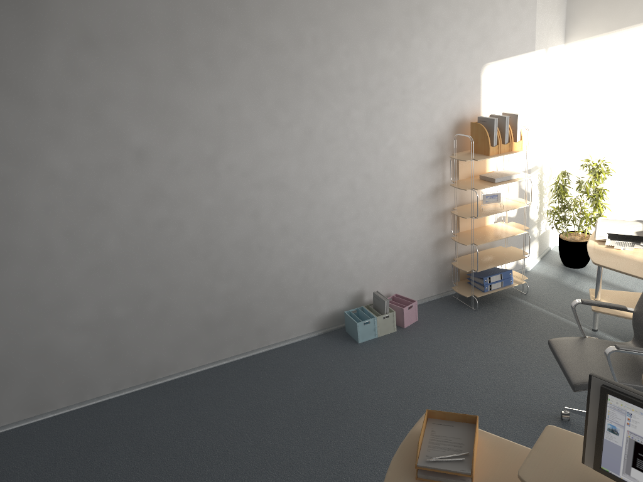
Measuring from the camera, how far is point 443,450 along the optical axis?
2.30m

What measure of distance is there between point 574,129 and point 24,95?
501cm

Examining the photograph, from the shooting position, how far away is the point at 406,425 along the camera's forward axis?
3.67 metres

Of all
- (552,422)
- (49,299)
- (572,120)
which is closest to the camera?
(552,422)

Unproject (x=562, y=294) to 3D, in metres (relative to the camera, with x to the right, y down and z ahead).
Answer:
(2.23, 0.50, 5.15)

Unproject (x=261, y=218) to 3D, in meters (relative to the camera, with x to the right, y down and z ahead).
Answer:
(-0.47, -0.18, 4.39)

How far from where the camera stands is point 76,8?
349 cm

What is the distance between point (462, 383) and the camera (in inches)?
159

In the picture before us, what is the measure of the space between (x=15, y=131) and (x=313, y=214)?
7.19 ft

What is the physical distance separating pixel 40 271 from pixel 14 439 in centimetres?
121

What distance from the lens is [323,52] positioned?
4.20 m

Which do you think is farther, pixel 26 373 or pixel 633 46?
pixel 633 46

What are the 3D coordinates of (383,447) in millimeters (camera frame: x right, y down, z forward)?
(389, 1296, 3499)

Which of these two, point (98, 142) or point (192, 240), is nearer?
point (98, 142)

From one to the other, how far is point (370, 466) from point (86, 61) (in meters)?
3.11

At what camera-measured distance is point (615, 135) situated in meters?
5.52

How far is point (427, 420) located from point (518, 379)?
1809 mm

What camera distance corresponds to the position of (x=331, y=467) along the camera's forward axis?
133 inches

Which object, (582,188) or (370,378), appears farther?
(582,188)

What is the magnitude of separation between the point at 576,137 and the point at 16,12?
16.7ft

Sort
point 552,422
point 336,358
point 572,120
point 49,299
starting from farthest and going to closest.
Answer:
point 572,120 → point 336,358 → point 49,299 → point 552,422

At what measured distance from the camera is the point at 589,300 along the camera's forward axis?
3.42 metres

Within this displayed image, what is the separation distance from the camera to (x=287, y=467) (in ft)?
11.2
